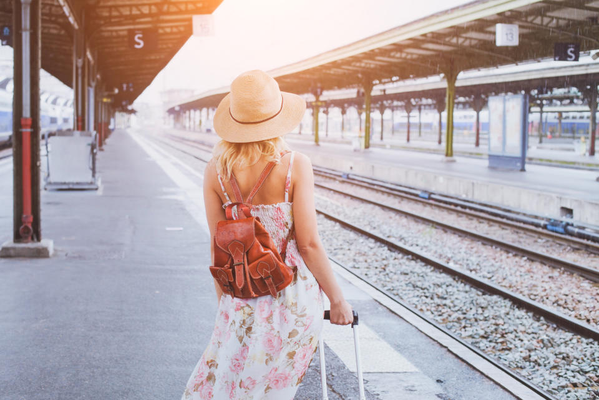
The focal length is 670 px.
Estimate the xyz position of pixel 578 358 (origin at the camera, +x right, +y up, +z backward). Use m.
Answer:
(2.24, -1.27, -5.33)

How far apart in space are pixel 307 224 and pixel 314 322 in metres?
0.36

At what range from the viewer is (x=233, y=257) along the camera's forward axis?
2.29m

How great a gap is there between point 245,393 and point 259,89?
1.08 metres

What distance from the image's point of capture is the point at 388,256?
948cm

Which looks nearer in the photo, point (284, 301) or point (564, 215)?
point (284, 301)

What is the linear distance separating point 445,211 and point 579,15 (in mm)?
6910

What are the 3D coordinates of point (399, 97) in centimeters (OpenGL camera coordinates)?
(707, 720, -4697)

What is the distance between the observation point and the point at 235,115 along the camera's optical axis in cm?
240

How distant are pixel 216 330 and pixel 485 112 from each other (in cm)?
6600

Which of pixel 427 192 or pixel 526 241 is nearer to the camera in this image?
pixel 526 241

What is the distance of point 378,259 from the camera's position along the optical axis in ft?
30.7

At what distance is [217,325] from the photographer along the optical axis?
8.03 ft

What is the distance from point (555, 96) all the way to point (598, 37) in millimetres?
19481

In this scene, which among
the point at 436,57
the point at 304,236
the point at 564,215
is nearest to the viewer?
the point at 304,236

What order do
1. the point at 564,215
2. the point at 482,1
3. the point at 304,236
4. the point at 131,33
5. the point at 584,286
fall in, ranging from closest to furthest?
the point at 304,236 < the point at 584,286 < the point at 564,215 < the point at 482,1 < the point at 131,33

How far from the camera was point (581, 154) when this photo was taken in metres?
31.5

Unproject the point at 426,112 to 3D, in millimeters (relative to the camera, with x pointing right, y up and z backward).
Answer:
(12552, 8605, -65750)

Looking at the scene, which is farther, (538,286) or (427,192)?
(427,192)

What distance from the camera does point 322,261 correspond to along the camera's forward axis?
2.39 meters

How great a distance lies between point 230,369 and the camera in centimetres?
236

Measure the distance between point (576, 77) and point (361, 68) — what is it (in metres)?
9.54

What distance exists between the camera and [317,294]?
2438 mm
